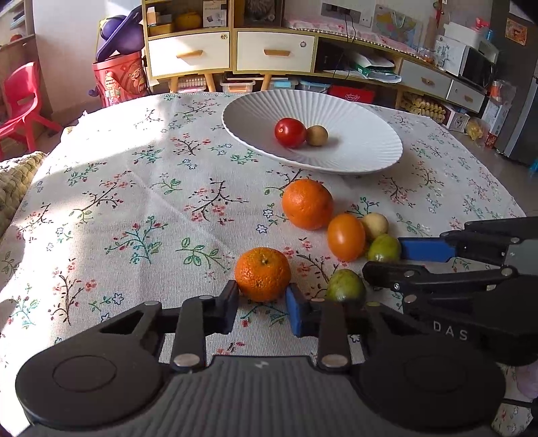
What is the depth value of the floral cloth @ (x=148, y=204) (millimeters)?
214 mm from the camera.
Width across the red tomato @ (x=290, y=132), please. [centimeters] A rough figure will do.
4 cm
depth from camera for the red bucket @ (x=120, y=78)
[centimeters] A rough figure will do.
Roughly 85 cm from the viewpoint.
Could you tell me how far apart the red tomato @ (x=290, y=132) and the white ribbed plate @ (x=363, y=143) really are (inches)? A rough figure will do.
Estimated: 4 in.
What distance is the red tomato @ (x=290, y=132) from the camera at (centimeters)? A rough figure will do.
Around 26 cm.
